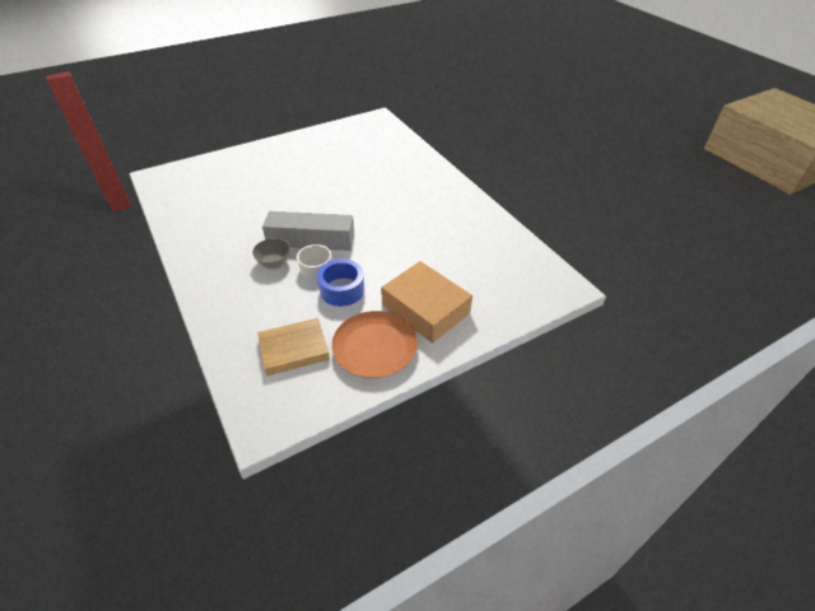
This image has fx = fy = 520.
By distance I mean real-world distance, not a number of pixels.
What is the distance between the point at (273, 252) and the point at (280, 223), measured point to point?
roughly 0.071 metres
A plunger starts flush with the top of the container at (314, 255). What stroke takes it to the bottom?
roughly 0.037 metres
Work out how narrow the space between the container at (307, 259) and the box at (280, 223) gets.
roughly 0.033 metres
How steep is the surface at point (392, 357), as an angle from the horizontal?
roughly 1 deg
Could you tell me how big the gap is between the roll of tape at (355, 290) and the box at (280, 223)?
roughly 0.084 metres
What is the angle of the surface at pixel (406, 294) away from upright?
roughly 89 deg
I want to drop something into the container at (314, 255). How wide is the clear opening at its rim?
roughly 0.070 metres
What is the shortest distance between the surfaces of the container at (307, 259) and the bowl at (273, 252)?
roughly 0.022 metres
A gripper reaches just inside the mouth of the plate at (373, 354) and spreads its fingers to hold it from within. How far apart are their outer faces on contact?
roughly 0.166 metres
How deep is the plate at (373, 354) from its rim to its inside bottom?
roughly 0.016 metres
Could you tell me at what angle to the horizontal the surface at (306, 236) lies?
roughly 89 deg
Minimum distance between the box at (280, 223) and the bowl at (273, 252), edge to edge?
roughly 0.014 metres
